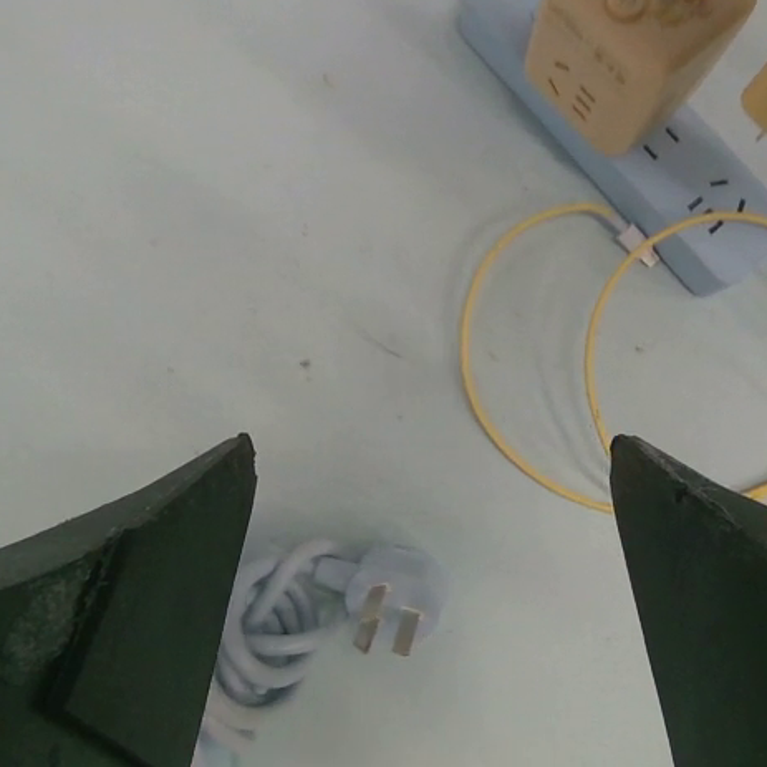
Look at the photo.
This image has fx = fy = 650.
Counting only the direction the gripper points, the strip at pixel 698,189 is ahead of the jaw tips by 14.6 cm.
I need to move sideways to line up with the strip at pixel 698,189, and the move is 11.0 cm to the right.
